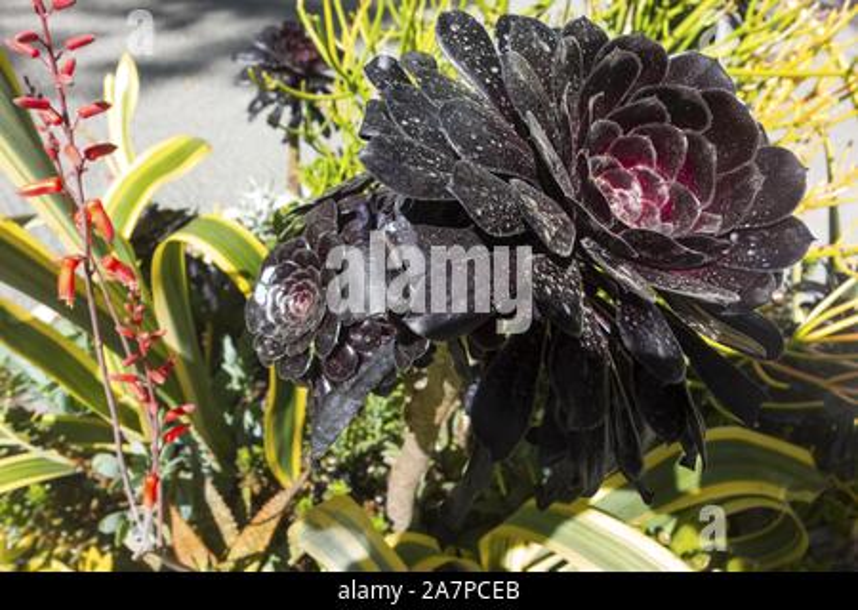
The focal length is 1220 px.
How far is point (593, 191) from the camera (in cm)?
54.2
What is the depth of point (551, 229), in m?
0.518
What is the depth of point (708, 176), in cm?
54.9
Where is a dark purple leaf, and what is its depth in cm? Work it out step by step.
Position in the image: (508, 395)
Edge pixels: (492, 458), (527, 332)
Size in the image = √((527 - 492)² + (458 - 332)²) = 131 px
Physical size ≈ 6.0 cm
Distance = focal length × physical size / size in the image = 1220 × 6.0 / 131 = 55.9 cm
